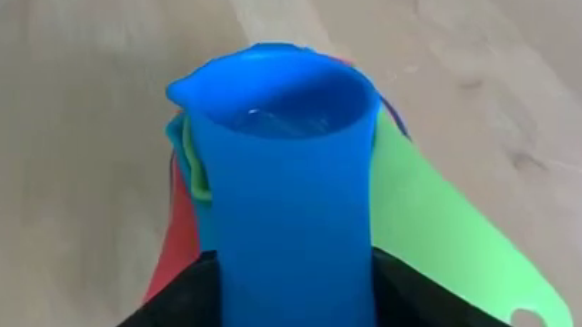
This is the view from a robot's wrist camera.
41 cm: is the spot at (33, 34) farther than that from the camera? (Y/N)

N.

What's the spatial distance between the spot at (477, 99) and the spot at (549, 192)? Reply in plain English.

5.8 cm

Camera distance of the spot at (390, 43)? Reply in plain English.

That's 27.3 cm.

